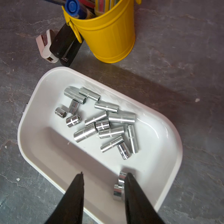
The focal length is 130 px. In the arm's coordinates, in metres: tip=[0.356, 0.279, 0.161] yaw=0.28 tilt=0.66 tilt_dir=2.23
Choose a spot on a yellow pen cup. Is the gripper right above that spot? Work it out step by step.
Yellow pen cup: pixel (107, 33)
Spot straight below the gripper: (123, 152)
Gap right in the picture ≈ -0.012 m
Gap up in the picture ≈ 0.164 m
Picture right, in the arm's axes = (cos(yaw), sin(yaw)) = (cos(0.28), sin(0.28)) = (0.961, 0.276)
Picture up, in the arm's axes = (-sin(yaw), cos(yaw)) = (-0.276, 0.961)
Move = gap right · picture right + gap up · picture up = -0.012 · (0.961, 0.276) + 0.164 · (-0.276, 0.961) = (-0.057, 0.154) m
Goal = tip + move = (0.356, 0.279) + (-0.057, 0.154) = (0.299, 0.433) m
Distance to move = √((-0.057)² + 0.154²) = 0.164 m
Lined up (within 0.02 m)? 0.164 ≥ 0.02, so no
